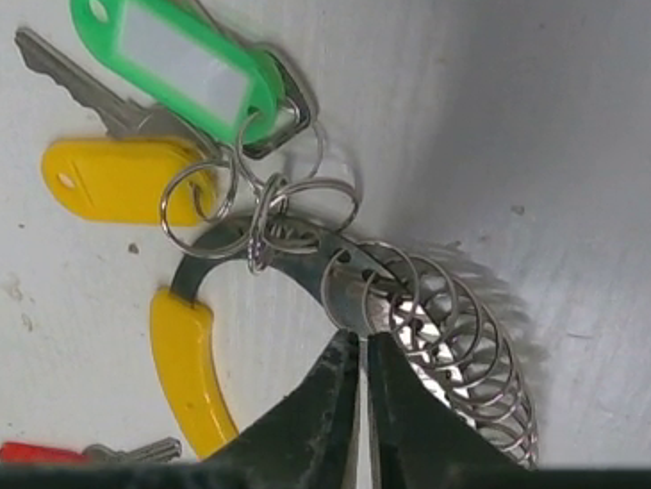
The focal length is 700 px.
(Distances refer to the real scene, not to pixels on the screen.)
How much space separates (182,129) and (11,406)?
0.153 metres

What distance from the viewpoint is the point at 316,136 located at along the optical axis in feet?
0.483

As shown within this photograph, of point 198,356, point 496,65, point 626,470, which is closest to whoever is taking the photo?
point 626,470

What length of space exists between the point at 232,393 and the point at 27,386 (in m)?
0.084

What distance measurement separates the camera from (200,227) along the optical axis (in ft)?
0.569

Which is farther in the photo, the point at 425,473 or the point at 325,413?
the point at 325,413

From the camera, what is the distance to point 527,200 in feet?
0.455

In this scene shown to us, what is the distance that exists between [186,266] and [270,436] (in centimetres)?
10.0

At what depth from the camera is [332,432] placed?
90 millimetres

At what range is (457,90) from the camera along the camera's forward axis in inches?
5.14

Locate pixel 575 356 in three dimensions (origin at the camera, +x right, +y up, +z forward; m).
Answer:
(0.058, -0.026, 0.157)

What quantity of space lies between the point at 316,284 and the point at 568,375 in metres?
0.064

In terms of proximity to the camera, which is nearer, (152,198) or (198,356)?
(152,198)

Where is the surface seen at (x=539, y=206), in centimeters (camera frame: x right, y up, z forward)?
(4.3, 0.8, 13.8)

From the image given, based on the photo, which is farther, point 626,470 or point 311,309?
point 311,309

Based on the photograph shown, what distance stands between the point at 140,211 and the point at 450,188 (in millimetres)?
77

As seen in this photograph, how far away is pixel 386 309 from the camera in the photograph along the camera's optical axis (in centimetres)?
15.8

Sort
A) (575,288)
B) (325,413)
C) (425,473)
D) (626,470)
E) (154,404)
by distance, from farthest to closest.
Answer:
1. (154,404)
2. (575,288)
3. (325,413)
4. (425,473)
5. (626,470)

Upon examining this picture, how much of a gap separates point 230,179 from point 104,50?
38mm

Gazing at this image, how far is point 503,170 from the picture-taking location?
137mm

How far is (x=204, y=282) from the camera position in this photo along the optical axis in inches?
7.25

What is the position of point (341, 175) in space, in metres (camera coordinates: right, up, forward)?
(0.004, 0.015, 0.151)

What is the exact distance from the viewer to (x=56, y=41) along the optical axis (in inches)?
6.15
